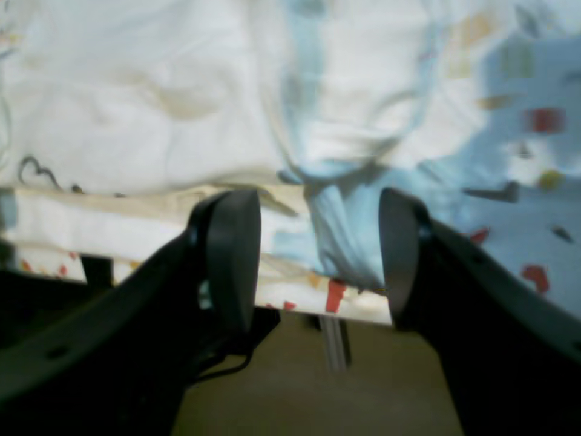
- distance from camera to the spot at (x=531, y=165)? Answer in mm.
- 134 mm
- Say the depth of the spot at (x=14, y=142). Answer in mm.
- 237 mm
- does the spot at (x=422, y=40) sit closer to the lens than the spot at (x=249, y=292) does
- No
